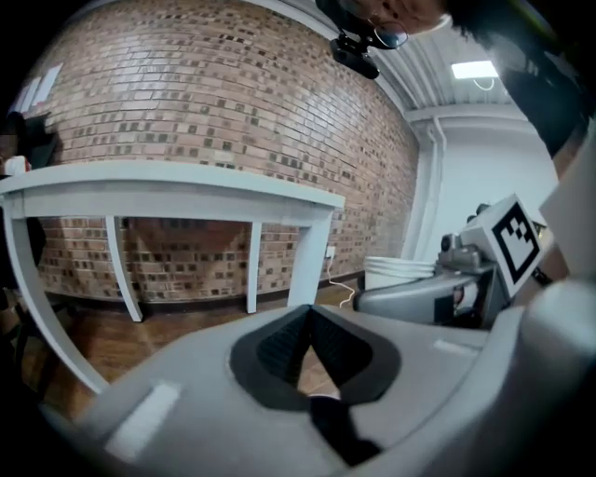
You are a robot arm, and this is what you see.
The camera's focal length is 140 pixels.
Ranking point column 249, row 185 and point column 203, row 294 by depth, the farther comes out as point column 203, row 294.
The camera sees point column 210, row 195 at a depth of 16.2 cm.
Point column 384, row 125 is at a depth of 111.1 cm.
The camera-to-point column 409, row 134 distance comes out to 145.7 cm.
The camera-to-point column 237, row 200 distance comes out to 18.3 cm.
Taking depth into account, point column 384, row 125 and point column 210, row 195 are 177.0 cm apart.
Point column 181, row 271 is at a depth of 58.0 cm.
